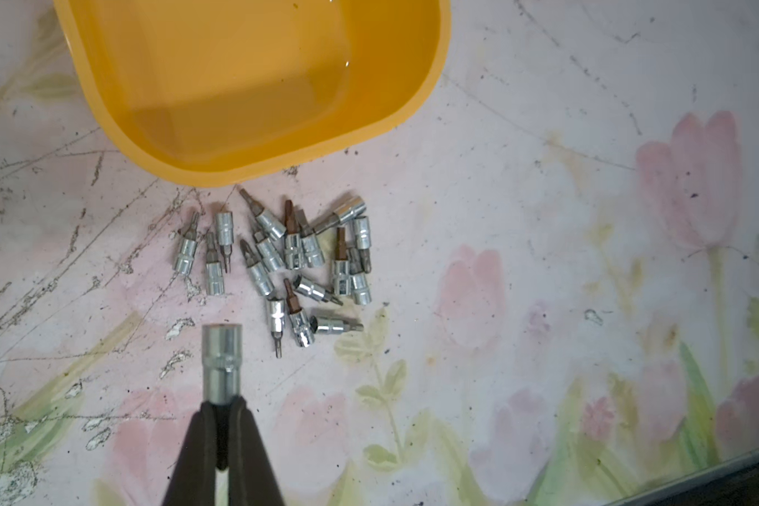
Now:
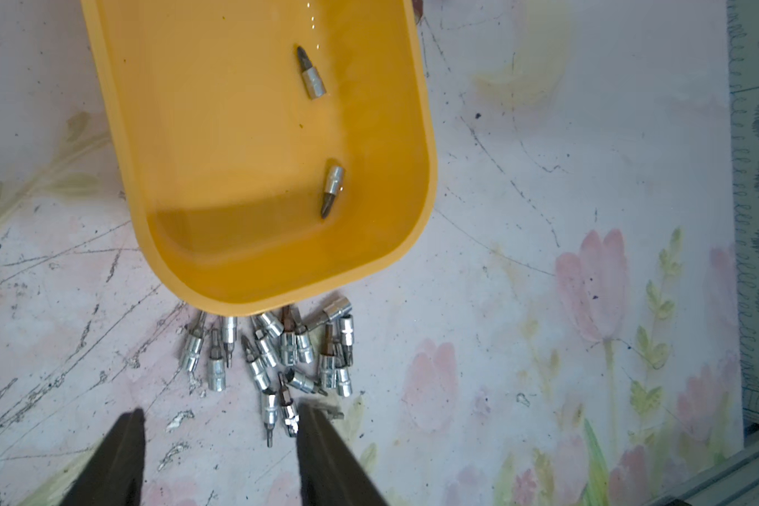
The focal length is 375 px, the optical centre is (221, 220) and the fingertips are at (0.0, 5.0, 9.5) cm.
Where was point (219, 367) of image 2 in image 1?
[216, 271]
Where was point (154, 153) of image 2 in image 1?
[129, 46]
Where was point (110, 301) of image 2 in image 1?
[96, 205]
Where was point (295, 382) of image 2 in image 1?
[303, 288]
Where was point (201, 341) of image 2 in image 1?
[195, 245]
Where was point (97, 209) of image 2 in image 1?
[76, 110]
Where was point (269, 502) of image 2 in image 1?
[283, 417]
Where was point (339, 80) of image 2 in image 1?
out of view
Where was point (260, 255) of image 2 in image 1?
[254, 150]
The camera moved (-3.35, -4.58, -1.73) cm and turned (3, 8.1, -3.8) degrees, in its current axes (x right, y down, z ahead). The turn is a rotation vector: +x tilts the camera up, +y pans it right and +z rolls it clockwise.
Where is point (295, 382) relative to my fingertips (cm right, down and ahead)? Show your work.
Same point in image 1: (303, 288)
Lens distortion: small, but non-square pixels can throw off triangulation
Estimated depth: about 23.9 cm
Right of the camera: about 4.8 cm
Down from the camera: about 9.7 cm
From the fingertips = (right, down, depth) - fingertips = (4.8, 9.7, 23.9) - (0.0, 5.0, 9.5) = (4.8, 4.7, 14.4) cm
Between the fingers? no
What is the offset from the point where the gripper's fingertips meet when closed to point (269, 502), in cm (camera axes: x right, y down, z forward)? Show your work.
Same point in image 1: (283, 417)
Lens distortion: small, but non-square pixels can throw off triangulation
Estimated depth: about 24.4 cm
Right of the camera: about 3.1 cm
Down from the camera: about 17.3 cm
From the fingertips = (right, down, depth) - fingertips = (3.1, 17.3, 24.4) - (0.0, 5.0, 9.5) = (3.1, 12.3, 14.9) cm
Between the fingers? no
